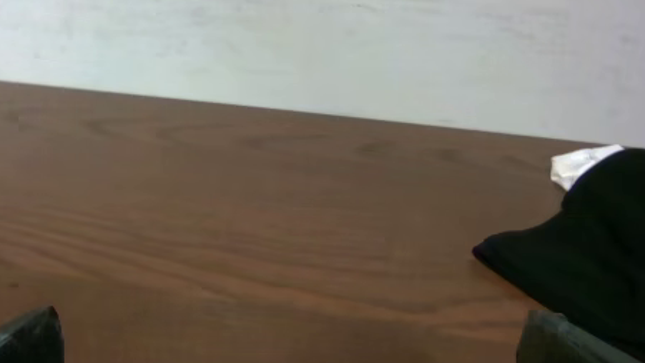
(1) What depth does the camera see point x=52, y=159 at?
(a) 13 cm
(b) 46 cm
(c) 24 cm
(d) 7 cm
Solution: (b)
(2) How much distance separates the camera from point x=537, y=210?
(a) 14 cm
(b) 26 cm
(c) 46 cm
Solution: (c)
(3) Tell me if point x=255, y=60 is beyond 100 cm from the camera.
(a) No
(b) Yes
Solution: (a)
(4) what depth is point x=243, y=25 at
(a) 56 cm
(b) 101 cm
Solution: (a)
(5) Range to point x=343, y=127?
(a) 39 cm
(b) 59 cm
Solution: (b)
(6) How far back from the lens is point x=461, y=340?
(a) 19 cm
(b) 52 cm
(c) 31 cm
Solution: (c)
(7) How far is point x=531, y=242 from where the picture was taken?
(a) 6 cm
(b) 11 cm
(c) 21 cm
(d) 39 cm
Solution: (d)
